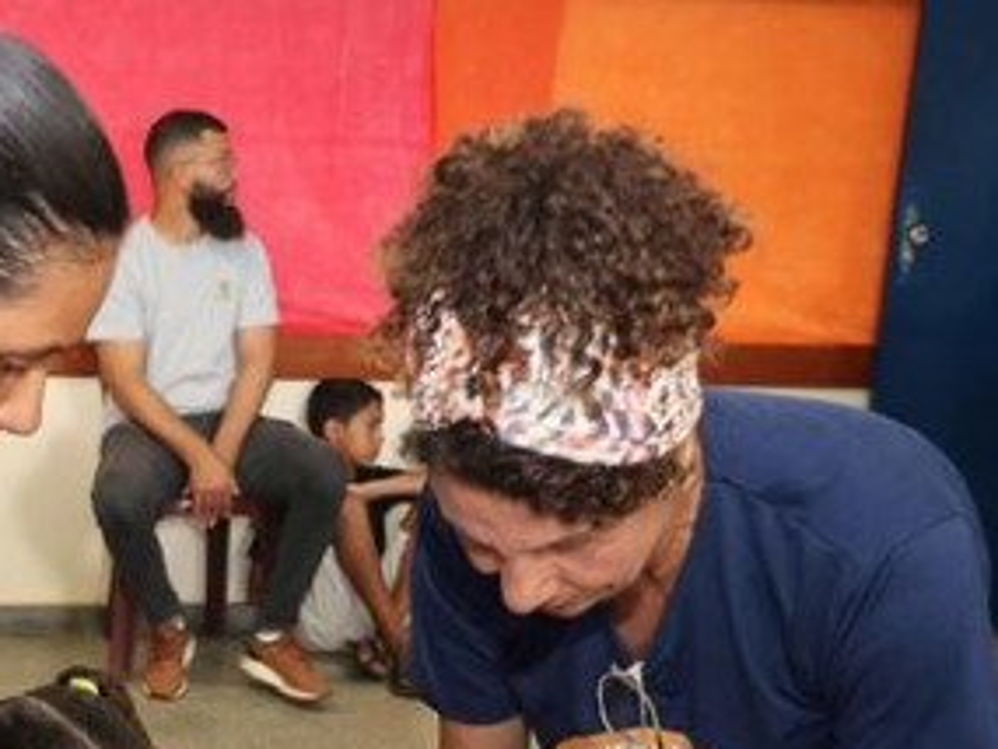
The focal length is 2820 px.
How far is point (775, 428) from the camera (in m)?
2.050
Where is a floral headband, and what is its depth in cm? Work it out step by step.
Location: (555, 397)
Opposite edges: (414, 372), (695, 421)
Size in pixels = sqrt((695 - 414)^2 + (421 - 372)^2) = 285 px
Physical size ≈ 19.2 cm
Distance = focal length * physical size / size in pixels = 2820 * 19.2 / 285 = 190.0 cm
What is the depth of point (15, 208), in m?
1.845
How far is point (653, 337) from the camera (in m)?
1.902
